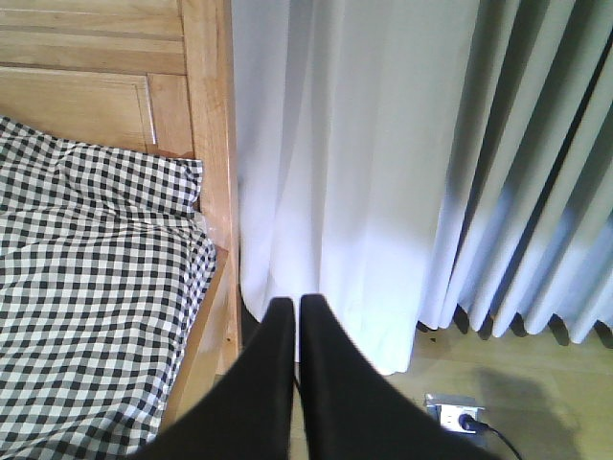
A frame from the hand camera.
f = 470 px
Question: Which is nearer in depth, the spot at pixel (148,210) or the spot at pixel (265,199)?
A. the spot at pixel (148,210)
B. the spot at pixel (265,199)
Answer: A.

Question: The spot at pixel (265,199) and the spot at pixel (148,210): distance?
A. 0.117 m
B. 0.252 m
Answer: B.

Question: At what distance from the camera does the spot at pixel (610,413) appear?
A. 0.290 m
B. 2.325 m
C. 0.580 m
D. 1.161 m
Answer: D.

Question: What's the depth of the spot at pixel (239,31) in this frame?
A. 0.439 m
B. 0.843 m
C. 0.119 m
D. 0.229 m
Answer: B.

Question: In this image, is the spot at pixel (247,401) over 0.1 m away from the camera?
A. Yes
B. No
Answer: B.

